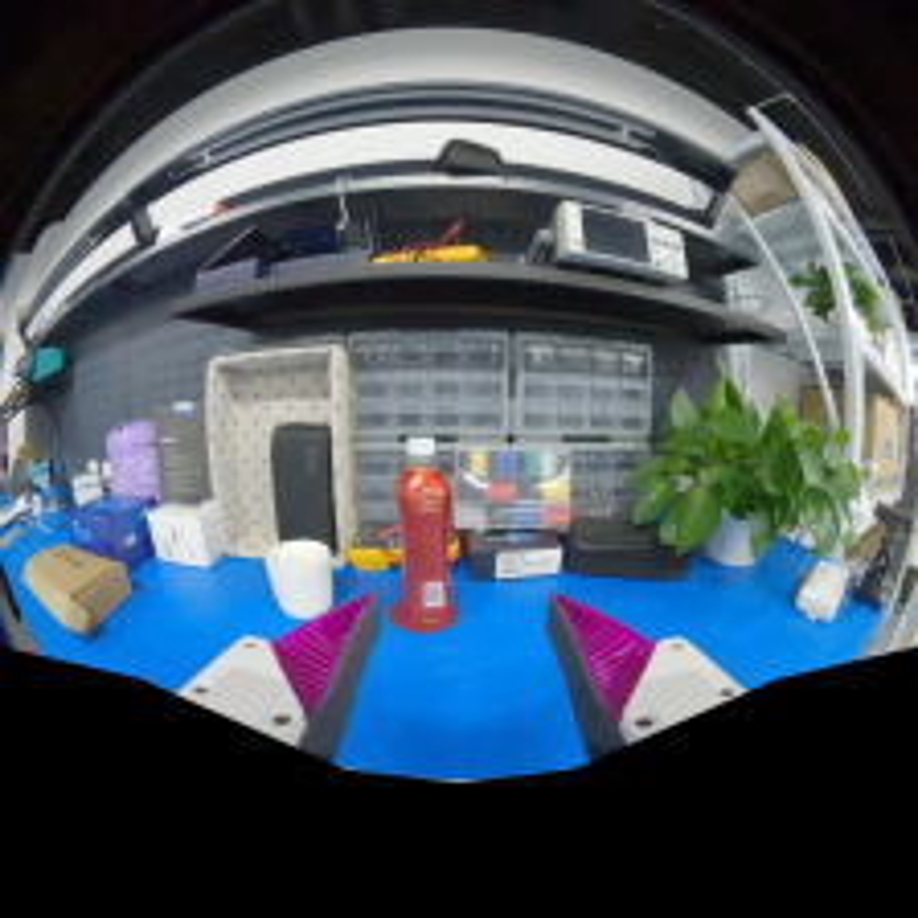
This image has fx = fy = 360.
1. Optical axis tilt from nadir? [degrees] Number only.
81
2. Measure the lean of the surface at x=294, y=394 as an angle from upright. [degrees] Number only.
2
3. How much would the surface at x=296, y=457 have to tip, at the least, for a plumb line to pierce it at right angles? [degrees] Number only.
90
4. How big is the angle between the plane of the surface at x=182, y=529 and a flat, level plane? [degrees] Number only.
90
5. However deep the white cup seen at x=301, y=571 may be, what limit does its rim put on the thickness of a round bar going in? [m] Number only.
0.081
